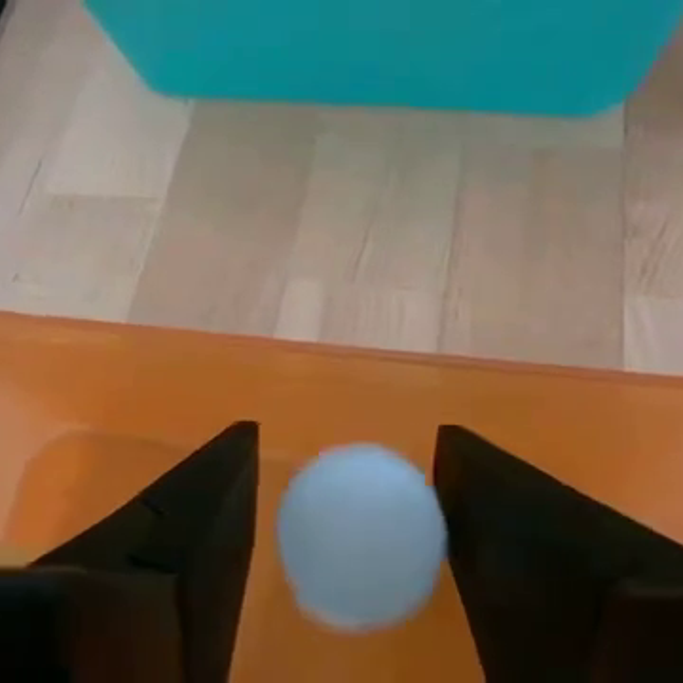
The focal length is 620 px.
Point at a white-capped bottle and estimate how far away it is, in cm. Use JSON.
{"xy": [361, 534], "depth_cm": 9.1}
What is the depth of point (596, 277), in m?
0.166
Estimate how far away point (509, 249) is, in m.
0.174
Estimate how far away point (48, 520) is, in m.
0.164
